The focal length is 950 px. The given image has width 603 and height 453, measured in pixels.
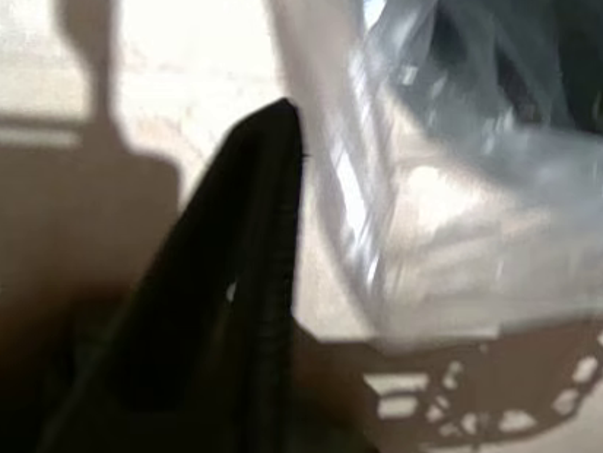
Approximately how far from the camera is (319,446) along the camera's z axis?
2.395 ft

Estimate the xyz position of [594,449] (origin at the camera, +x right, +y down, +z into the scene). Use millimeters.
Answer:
(303, 229, 964)

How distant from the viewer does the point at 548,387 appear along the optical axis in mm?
861

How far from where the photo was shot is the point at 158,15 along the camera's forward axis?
52.2 centimetres

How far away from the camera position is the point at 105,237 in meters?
0.628

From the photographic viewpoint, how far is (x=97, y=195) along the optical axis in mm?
601

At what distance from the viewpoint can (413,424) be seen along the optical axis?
854 mm

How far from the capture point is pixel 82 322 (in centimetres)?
62.3

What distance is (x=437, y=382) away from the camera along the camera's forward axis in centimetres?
81.8

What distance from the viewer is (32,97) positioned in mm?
544

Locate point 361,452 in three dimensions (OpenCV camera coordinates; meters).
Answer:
(0.049, 0.180, 0.772)
